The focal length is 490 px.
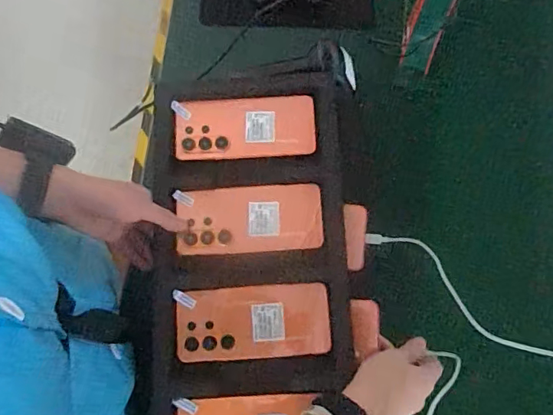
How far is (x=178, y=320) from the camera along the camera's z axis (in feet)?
1.82

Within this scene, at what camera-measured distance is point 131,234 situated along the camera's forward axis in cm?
57.5

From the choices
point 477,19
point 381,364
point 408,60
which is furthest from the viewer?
point 408,60

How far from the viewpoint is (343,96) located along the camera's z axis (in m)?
0.64

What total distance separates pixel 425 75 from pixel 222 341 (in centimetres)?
44.1

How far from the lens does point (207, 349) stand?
1.784 ft

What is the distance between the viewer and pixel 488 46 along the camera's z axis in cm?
60.9

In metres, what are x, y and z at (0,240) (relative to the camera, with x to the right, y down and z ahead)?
(-0.187, 0.023, 0.335)

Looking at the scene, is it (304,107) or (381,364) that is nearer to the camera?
(381,364)

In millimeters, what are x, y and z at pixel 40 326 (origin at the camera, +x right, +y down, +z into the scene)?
(-161, 81, 338)

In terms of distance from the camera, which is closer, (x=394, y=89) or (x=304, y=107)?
(x=304, y=107)

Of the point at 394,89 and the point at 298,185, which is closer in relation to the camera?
the point at 298,185

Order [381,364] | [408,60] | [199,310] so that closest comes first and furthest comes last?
[381,364], [199,310], [408,60]

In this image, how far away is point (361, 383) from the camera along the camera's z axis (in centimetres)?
47.2

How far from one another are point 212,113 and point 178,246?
0.17m

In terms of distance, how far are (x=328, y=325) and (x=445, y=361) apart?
0.429 ft

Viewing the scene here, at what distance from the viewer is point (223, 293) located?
55.9cm

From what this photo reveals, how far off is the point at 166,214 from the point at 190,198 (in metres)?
0.04

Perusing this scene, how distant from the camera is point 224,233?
1.858 feet

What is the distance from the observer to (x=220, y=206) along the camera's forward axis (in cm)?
58.1

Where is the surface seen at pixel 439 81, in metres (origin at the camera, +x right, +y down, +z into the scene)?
(0.219, -0.170, 0.666)

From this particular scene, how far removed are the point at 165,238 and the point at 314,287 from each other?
0.615 feet
